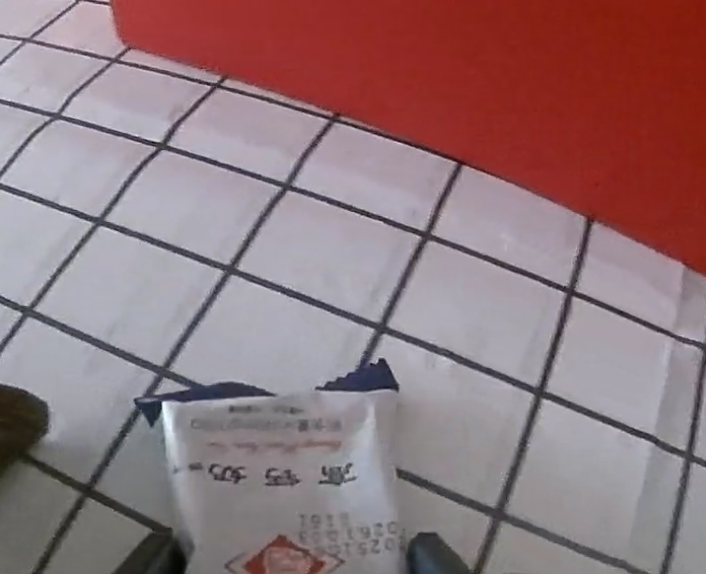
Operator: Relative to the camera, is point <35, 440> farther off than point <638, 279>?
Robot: no
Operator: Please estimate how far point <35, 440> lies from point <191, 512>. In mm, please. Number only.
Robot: 61
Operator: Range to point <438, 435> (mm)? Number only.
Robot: 183
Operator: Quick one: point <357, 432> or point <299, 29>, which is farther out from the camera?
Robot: point <299, 29>
